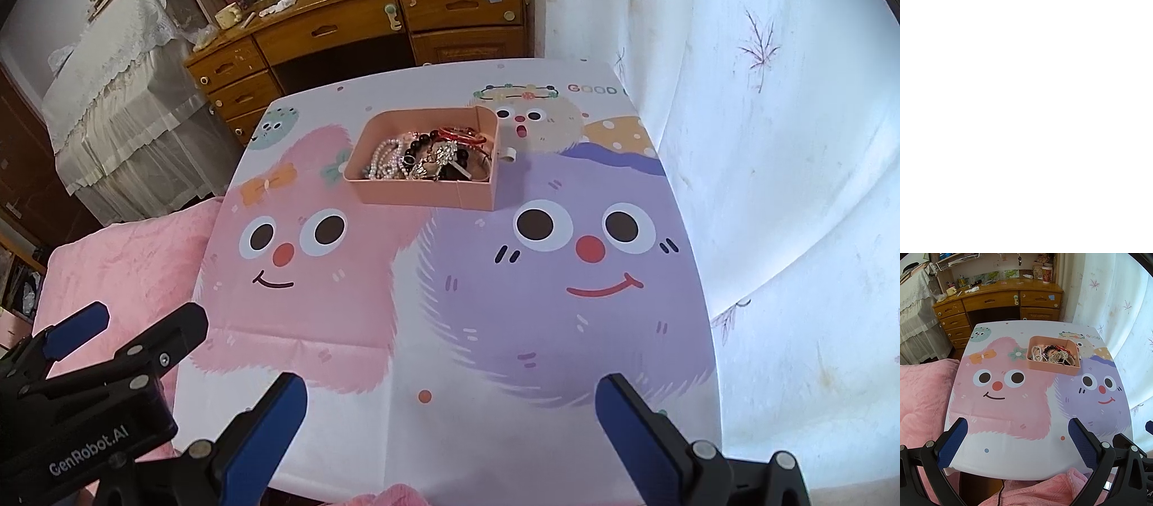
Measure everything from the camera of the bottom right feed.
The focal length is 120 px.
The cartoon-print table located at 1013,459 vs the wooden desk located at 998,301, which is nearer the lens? Should be the cartoon-print table.
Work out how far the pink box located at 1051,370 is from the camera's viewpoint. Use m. Roughly 0.395 meters from the viewpoint.
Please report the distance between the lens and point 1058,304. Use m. The depth is 0.835 meters.
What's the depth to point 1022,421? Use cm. Roughly 32.2 centimeters.
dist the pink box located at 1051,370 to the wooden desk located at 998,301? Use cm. Around 80.9 centimeters.
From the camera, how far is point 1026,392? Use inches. 14.4 inches or so.
